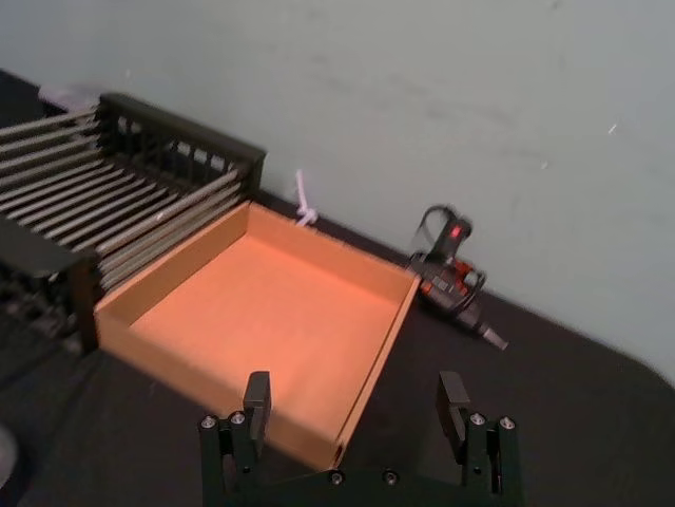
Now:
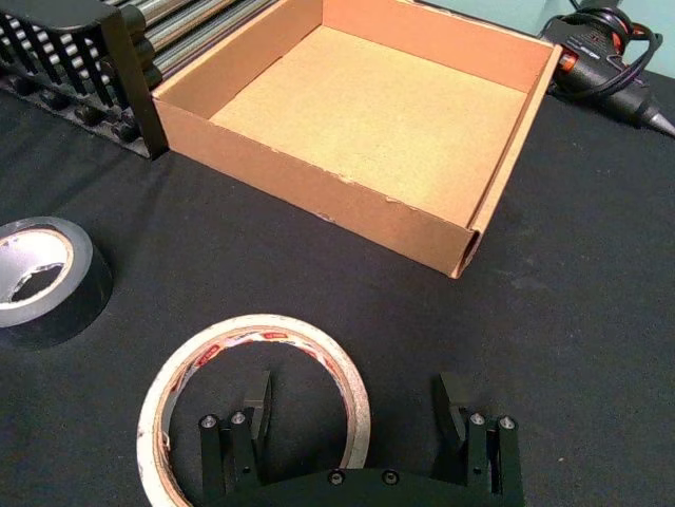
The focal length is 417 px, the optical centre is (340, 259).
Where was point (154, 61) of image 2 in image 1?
[102, 280]
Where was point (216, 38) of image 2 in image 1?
[156, 258]
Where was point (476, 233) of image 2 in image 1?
[340, 446]
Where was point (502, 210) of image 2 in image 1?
[372, 411]
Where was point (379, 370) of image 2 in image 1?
out of view
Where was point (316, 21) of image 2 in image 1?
[242, 231]
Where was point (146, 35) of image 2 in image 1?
[100, 264]
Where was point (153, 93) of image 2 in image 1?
[95, 307]
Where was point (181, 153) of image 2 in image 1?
[110, 353]
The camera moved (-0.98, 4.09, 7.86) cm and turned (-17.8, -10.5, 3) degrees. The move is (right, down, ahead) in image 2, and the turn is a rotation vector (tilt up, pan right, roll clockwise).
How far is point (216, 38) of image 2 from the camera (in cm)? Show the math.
In image 1: (156, 258)
Lens distortion: small
Corrected for the turn = (156, 258) rotated by (17.8, 10.5, -3) degrees = (233, 136)
Disparity in y = 136 - 38 = 98 px
Pixels from centre = 136 - 259 = -123 px
Depth = (focal length · move down - pixels from centre · move ahead) / disparity = (417 · 4.09 - (-123) · 7.86) / 98 = (1705.53 - (-966.78)) / 98 = 2672.31 / 98 = 27.3 cm
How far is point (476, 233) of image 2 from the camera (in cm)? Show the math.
In image 1: (340, 446)
Lens distortion: small
Corrected for the turn = (340, 446) rotated by (17.8, 10.5, -3) degrees = (421, 305)
Disparity in y = 305 - 233 = 72 px
Pixels from centre = 305 - 259 = 46 px
Depth = (focal length · move down - pixels from centre · move ahead) / disparity = (417 · 4.09 - 46 · 7.86) / 72 = (1705.53 - 361.56) / 72 = 1343.97 / 72 = 18.7 cm
